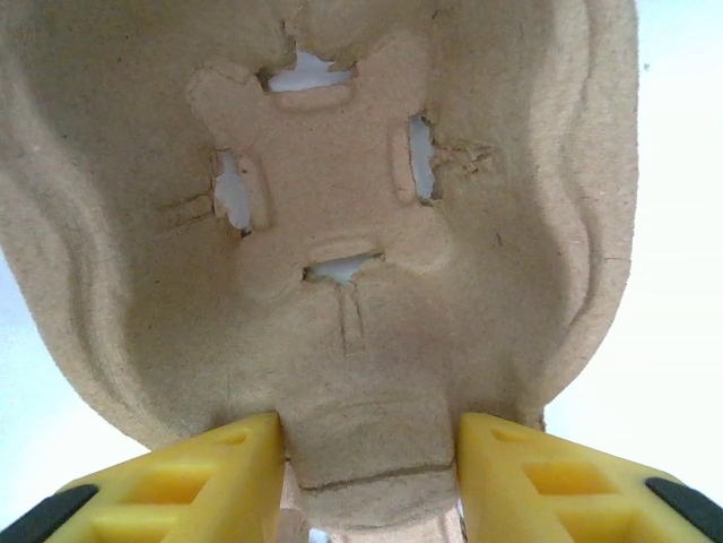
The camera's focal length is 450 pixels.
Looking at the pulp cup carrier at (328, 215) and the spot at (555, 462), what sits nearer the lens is the spot at (555, 462).
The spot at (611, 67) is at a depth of 6.9 centimetres.
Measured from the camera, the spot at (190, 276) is 9.7 centimetres away.
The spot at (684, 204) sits 12.4 centimetres from the camera.
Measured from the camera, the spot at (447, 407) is 8.8 centimetres away.
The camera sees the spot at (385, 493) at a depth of 8.5 centimetres.
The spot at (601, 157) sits 7.3 centimetres from the camera.
